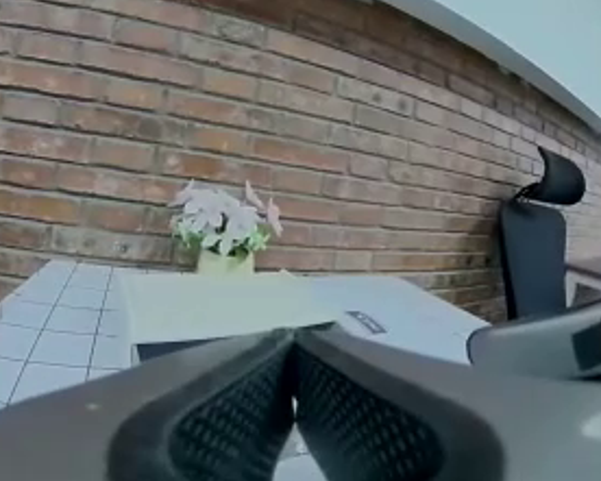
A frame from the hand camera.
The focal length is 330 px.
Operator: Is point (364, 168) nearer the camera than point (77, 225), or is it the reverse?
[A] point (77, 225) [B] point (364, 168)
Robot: [A]
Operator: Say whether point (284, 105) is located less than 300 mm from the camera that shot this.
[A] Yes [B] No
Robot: [B]
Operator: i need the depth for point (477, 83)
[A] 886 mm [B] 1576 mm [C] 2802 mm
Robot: [A]
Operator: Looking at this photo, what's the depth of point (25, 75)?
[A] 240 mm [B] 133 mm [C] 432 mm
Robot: [C]
